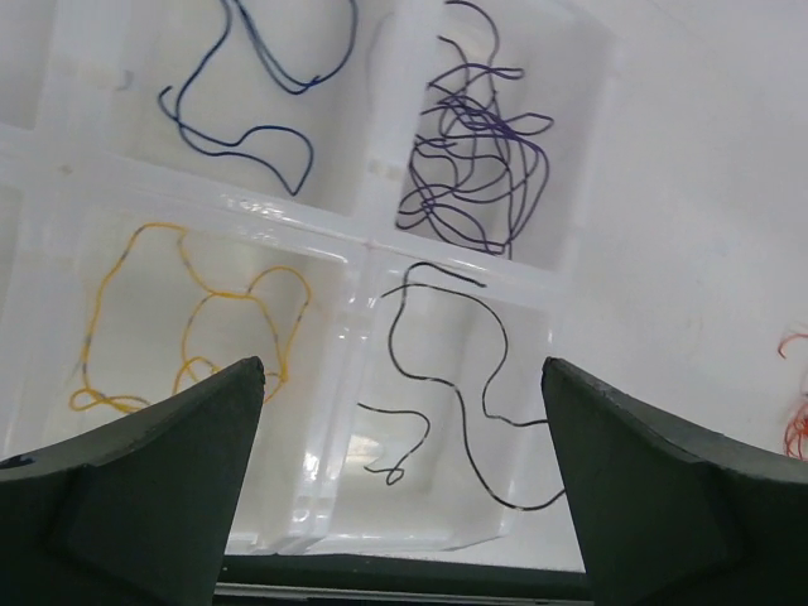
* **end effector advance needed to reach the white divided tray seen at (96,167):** 76 millimetres
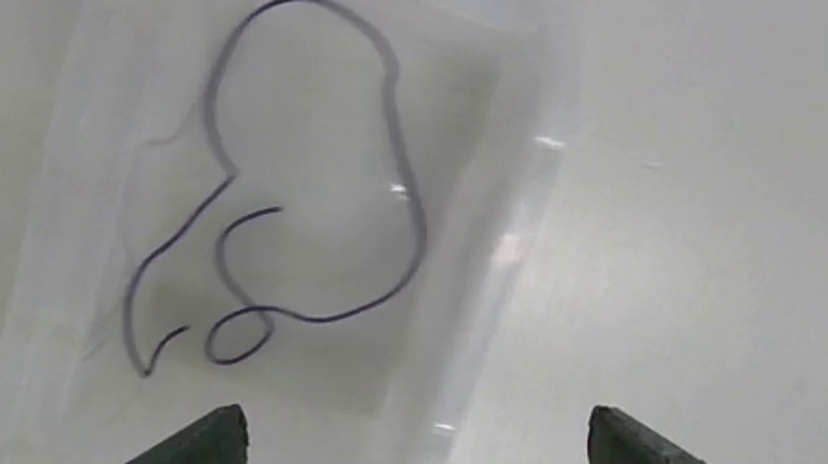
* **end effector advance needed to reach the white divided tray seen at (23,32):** 151 millimetres
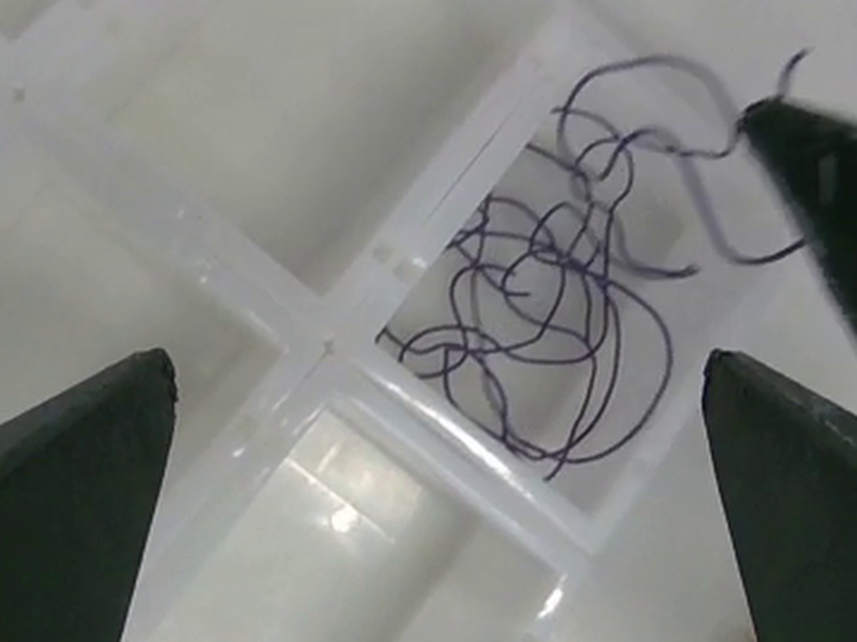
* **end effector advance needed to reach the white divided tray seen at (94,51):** 155 millimetres
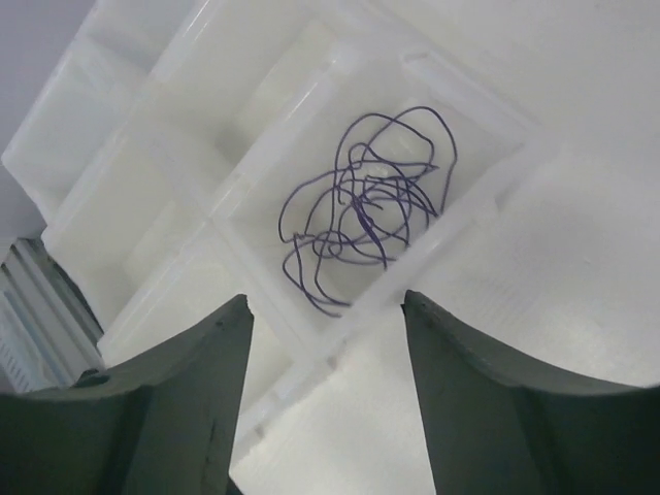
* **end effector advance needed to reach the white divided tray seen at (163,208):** 197 millimetres
